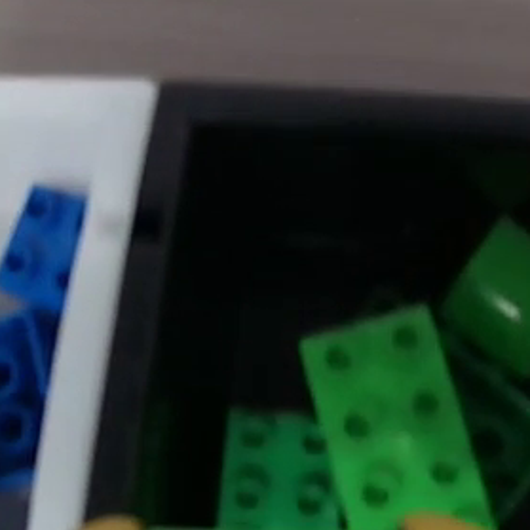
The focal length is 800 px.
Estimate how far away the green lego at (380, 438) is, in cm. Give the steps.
Physical size ~ 3.1 cm
Edges: (330, 454), (461, 414)
Size in the image = sqrt((461 - 330)**2 + (454 - 414)**2) = 137 px
Depth = focal length * physical size / size in the image = 800 * 3.1 / 137 = 18.1 cm
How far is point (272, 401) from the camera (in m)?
0.218
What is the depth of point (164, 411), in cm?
16.0
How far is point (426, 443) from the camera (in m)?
0.168
